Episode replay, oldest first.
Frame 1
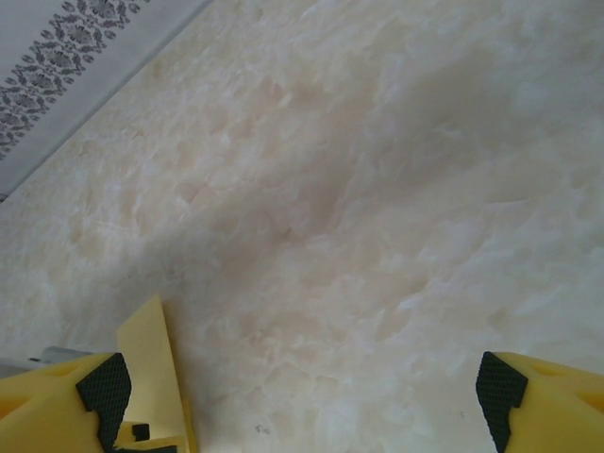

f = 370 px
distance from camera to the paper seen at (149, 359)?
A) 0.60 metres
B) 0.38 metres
B) 0.38 metres
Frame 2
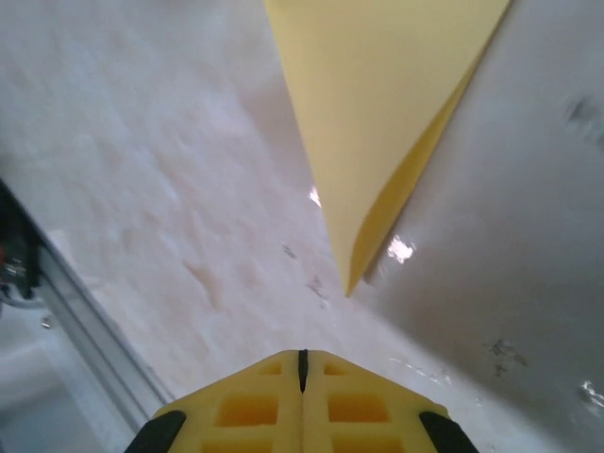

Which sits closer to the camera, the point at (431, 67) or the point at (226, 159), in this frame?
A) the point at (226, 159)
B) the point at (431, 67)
B) the point at (431, 67)
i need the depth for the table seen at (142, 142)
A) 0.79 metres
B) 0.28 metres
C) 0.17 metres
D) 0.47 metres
C) 0.17 metres
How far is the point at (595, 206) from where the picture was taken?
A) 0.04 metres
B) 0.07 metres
B) 0.07 metres
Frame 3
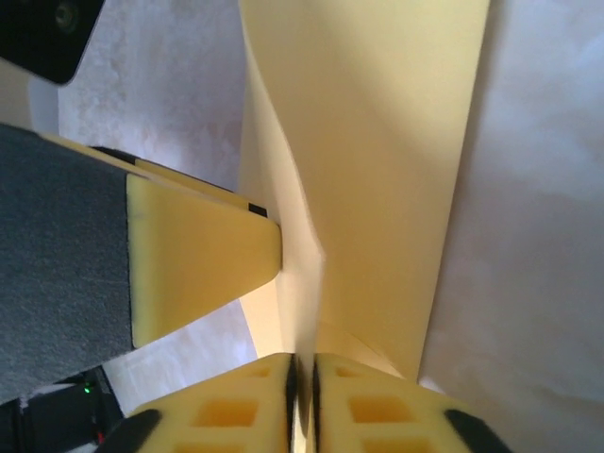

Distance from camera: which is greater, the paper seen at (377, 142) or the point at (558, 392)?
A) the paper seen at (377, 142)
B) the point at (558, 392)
A) the paper seen at (377, 142)
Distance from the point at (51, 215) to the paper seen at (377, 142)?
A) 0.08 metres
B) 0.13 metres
A) 0.08 metres
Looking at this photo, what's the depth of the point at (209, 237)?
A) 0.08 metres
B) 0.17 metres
A) 0.08 metres
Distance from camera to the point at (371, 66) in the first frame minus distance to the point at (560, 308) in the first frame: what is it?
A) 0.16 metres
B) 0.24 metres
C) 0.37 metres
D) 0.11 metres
D) 0.11 metres
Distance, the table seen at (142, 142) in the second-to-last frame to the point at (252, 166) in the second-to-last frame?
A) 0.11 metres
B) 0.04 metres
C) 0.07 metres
C) 0.07 metres
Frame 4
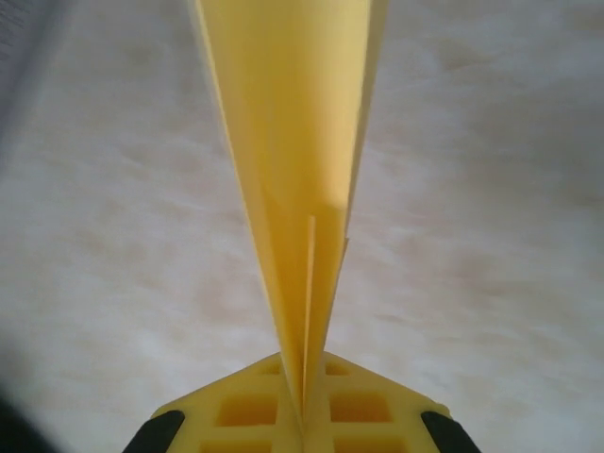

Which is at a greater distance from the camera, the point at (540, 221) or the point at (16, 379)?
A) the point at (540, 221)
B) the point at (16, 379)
B) the point at (16, 379)
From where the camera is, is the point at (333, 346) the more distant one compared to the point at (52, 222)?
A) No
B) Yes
A) No
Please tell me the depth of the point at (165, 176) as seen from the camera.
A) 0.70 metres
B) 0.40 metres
B) 0.40 metres
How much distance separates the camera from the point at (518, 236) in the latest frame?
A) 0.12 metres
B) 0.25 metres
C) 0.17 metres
B) 0.25 metres
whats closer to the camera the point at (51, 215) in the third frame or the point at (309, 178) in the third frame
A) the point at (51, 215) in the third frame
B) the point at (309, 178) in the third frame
A) the point at (51, 215) in the third frame
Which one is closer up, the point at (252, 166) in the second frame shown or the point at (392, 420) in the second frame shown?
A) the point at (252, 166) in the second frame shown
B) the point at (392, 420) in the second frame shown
B) the point at (392, 420) in the second frame shown
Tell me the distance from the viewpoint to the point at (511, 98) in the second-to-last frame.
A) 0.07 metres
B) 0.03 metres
A) 0.07 metres
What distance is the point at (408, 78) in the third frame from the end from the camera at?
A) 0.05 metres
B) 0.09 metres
B) 0.09 metres
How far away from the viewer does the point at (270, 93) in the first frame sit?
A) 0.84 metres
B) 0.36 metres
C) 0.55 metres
B) 0.36 metres
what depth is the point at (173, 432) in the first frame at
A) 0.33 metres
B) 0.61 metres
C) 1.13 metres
A) 0.33 metres
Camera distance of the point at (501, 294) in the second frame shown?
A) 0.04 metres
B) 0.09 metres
B) 0.09 metres
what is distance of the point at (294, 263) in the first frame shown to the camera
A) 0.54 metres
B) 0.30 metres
B) 0.30 metres
